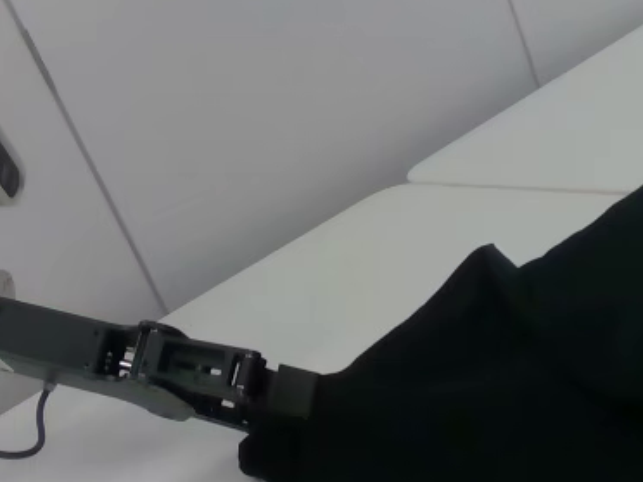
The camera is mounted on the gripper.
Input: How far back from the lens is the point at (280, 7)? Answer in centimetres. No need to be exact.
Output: 85 centimetres.
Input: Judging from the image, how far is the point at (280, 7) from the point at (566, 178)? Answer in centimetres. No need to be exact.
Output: 29 centimetres.
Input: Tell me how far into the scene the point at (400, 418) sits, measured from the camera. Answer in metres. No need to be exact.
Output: 0.48 metres.
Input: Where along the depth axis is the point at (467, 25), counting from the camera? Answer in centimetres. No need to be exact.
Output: 93 centimetres.
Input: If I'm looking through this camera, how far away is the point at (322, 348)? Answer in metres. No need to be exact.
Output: 0.60 metres.
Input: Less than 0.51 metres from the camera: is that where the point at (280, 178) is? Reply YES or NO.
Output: NO.
